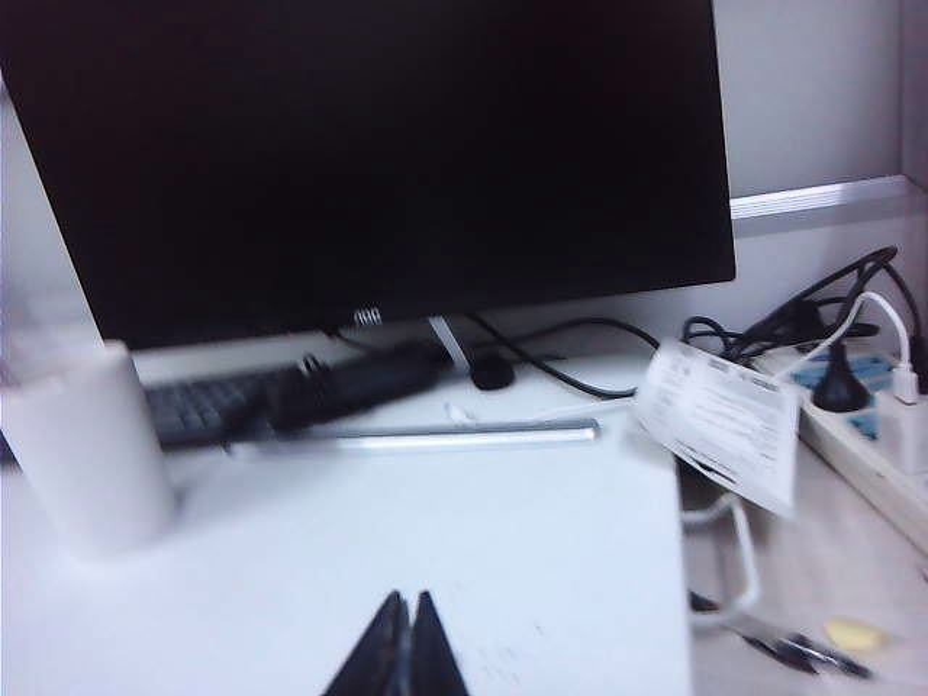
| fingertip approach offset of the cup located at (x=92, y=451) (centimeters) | 25 |
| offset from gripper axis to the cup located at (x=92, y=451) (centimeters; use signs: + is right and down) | [-23, 19] |
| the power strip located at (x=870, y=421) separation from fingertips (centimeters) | 43 |
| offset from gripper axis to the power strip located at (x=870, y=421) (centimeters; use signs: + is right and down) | [26, 19] |
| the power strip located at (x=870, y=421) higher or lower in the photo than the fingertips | higher |
